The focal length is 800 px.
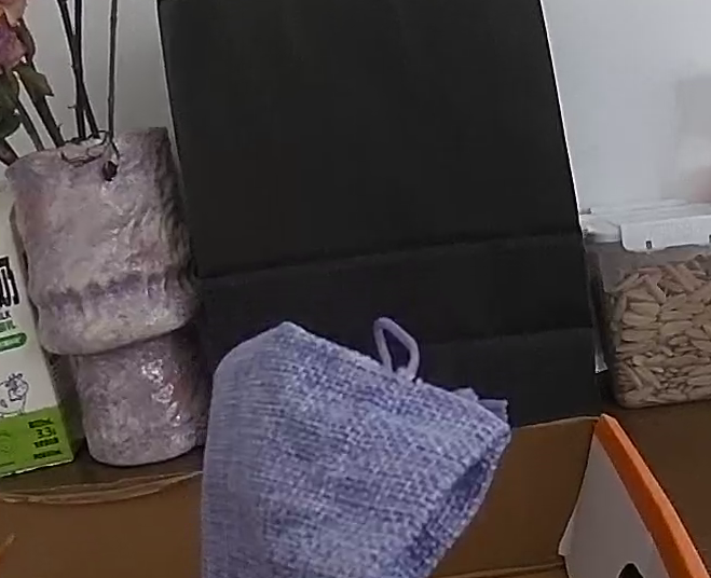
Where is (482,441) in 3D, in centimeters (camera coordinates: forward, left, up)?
(13.0, -2.1, -2.5)

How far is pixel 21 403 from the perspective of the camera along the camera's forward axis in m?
0.607

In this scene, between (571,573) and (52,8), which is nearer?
(571,573)

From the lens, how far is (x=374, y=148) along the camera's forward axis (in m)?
0.519

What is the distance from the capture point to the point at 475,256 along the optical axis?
0.514 m

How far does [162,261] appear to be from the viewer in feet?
1.853

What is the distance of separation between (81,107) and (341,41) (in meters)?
0.181

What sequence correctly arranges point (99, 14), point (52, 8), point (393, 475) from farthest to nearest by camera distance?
point (99, 14), point (52, 8), point (393, 475)

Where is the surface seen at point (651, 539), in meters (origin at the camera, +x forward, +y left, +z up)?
(0.240, -0.098, -0.078)

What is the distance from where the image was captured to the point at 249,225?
0.540m

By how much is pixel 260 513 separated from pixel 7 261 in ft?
1.736

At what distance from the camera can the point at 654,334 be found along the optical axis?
20.16 inches

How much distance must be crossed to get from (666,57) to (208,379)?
1.438 ft

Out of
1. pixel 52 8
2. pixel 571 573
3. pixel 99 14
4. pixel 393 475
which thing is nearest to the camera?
pixel 393 475

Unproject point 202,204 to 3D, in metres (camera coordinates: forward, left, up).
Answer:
(0.541, 0.103, 0.059)

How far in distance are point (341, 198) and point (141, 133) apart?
155mm

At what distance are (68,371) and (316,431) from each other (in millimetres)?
541

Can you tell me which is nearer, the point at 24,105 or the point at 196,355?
the point at 24,105

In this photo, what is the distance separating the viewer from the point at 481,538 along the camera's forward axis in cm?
34.4

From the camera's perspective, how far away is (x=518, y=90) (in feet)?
1.592

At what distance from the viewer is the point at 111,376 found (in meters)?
0.576

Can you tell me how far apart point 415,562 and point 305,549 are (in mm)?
17

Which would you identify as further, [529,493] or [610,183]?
[610,183]
